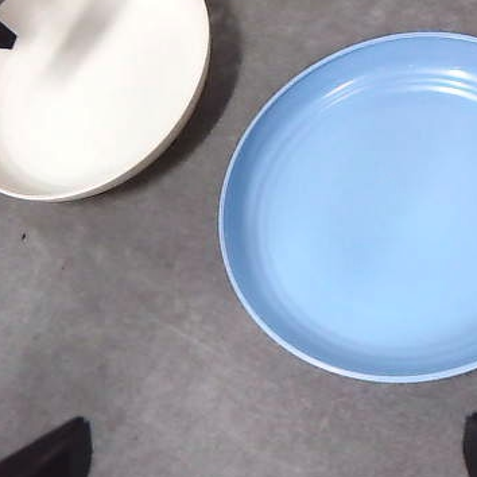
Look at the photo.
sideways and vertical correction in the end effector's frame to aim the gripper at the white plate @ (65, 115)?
The gripper should go 14.9 centimeters to the left and 3.1 centimeters up.
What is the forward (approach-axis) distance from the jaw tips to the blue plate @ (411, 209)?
Around 22.7 centimeters forward.
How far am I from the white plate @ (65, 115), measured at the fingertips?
It measures 37.2 centimeters.
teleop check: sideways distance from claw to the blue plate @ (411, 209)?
About 7.4 centimeters to the right.
